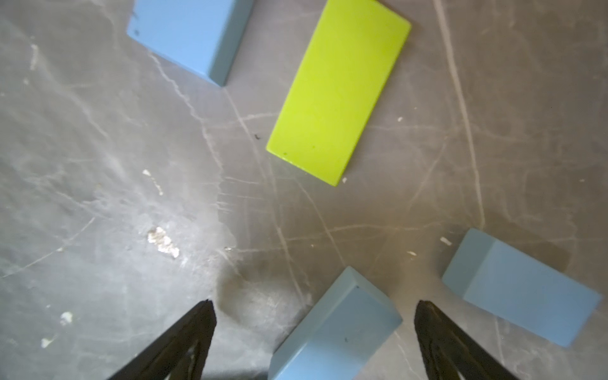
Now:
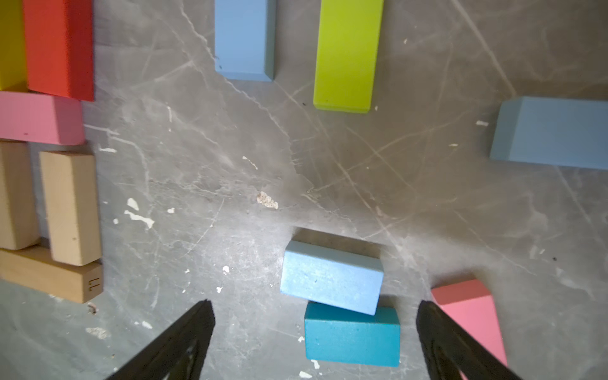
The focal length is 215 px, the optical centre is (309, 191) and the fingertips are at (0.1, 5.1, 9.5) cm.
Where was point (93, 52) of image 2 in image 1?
out of view
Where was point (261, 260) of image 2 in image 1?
[129, 318]
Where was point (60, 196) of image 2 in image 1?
out of view
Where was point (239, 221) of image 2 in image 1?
[110, 256]
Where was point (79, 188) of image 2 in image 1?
out of view
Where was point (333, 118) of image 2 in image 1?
[288, 170]
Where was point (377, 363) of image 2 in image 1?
out of view
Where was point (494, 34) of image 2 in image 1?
[485, 155]
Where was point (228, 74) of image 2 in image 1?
[150, 49]
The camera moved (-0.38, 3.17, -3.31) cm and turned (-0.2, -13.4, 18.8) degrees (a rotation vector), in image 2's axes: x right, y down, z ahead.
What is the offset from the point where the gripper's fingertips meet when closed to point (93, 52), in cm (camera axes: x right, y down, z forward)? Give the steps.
Same point in image 1: out of view, so can't triangulate
Estimated depth: about 13.9 cm
Right of the camera: about -14.1 cm
Down from the camera: about -8.4 cm
Offset = (right, down, depth) - fingertips = (-14.1, -8.4, 13.9) - (0.1, 5.1, 9.5) = (-14.2, -13.5, 4.4) cm
Between the fingers? no
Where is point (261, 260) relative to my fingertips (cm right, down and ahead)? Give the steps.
Same point in image 1: (129, 318)
Lens distortion: small
Without the rotation = (129, 318) rotated by (0.2, 13.4, -18.8) degrees = (242, 339)
Shift in y = 339 - 260 = 79 px
Pixels from centre = 339 - 191 = 148 px
Depth = (focal length * move down - pixels from centre * move ahead) / shift = (215 * 3.17 - 148 * (-3.31)) / 79 = (681.55 - (-489.88)) / 79 = 1171.43 / 79 = 14.8 cm
Right of the camera: about -3.4 cm
Down from the camera: about 4.4 cm
Offset = (right, down, depth) - fingertips = (-3.4, 4.4, 14.8) - (0.1, 5.1, 9.5) = (-3.5, -0.7, 5.3) cm
Between the fingers? no
